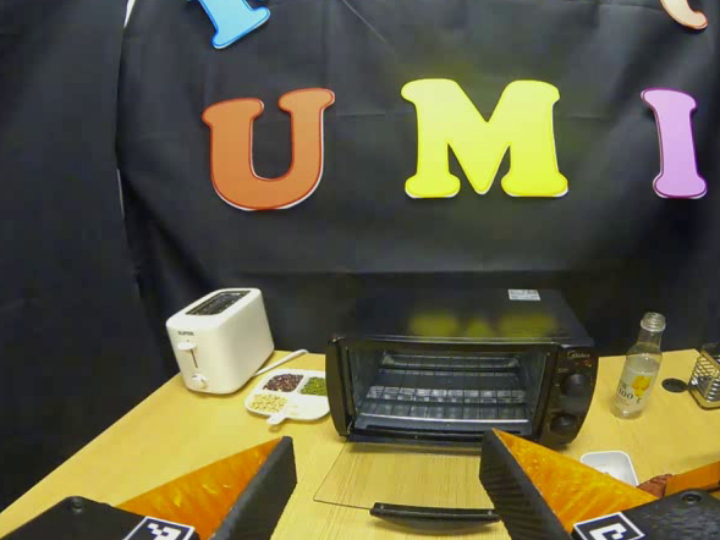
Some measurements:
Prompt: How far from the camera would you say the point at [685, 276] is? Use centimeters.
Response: 62.5 centimeters

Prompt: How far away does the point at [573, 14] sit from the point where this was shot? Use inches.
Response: 23.1 inches

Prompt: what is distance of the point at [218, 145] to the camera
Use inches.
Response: 30.5 inches

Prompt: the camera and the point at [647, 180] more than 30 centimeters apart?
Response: Yes

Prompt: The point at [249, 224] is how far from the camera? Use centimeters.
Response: 79.5 centimeters

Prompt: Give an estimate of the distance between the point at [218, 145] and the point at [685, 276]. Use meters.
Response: 1.065 meters

